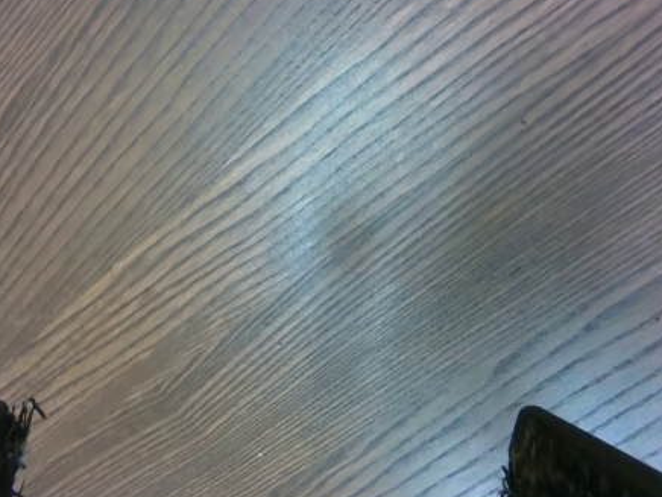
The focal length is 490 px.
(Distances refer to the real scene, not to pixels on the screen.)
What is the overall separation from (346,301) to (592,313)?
115 millimetres

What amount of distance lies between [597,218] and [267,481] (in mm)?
224

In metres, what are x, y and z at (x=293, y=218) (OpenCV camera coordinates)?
(-0.020, -0.016, 0.260)

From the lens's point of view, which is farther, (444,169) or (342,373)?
(342,373)

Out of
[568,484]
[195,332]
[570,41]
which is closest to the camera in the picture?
[568,484]

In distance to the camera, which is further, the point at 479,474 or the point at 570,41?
the point at 479,474

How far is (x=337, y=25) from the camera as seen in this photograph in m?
0.241

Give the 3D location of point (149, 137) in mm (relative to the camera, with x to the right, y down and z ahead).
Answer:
(-102, -62, 267)

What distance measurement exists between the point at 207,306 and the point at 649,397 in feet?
0.732

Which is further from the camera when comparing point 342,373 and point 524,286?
point 342,373

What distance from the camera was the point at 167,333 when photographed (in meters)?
0.284

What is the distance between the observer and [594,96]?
0.753 ft

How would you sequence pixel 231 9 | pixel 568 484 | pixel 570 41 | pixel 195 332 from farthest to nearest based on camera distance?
pixel 195 332 → pixel 231 9 → pixel 570 41 → pixel 568 484

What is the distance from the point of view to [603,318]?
0.244 meters

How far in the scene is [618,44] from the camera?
225 mm

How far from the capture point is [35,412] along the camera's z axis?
0.311 metres

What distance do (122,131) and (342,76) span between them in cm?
12.8

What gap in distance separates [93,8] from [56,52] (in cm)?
3.4

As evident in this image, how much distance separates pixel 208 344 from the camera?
0.921ft

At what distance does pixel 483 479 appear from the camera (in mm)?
266

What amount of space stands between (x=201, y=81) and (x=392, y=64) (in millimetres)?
100

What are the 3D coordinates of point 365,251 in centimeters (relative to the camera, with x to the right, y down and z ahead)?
(1.7, 0.2, 25.7)

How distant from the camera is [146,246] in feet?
0.912
